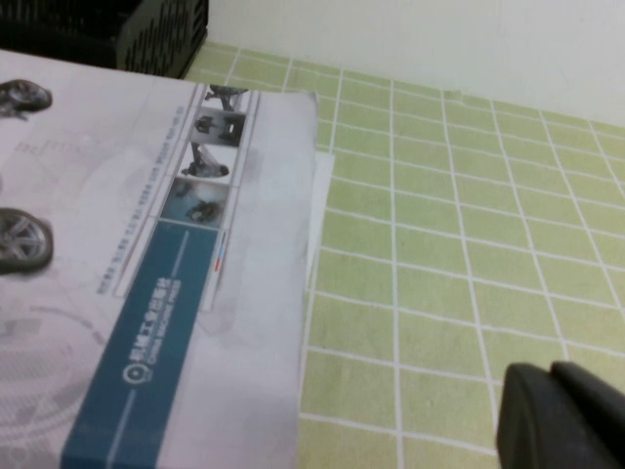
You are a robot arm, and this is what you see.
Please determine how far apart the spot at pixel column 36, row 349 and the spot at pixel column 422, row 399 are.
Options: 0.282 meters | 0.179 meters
0.179 meters
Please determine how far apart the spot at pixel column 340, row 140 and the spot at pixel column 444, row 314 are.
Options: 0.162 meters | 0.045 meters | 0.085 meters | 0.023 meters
0.162 meters
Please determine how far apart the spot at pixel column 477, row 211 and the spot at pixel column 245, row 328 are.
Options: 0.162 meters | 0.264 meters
0.264 meters
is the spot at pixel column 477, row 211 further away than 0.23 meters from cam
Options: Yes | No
Yes
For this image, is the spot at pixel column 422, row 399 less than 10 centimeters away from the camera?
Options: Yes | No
No
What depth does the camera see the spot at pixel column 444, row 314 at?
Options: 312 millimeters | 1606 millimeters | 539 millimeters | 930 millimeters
312 millimeters
